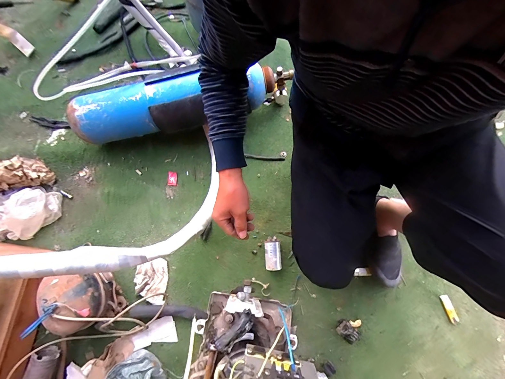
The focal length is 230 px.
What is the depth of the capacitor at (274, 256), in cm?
74.7
